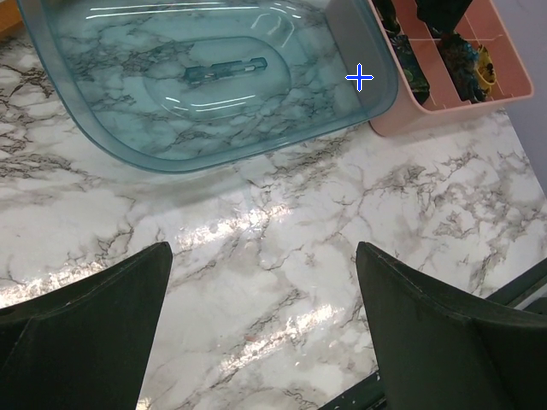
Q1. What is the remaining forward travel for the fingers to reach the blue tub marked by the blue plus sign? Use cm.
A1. About 34.9 centimetres.

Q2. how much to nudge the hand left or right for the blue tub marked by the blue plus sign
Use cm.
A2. 12.1 centimetres to the right.

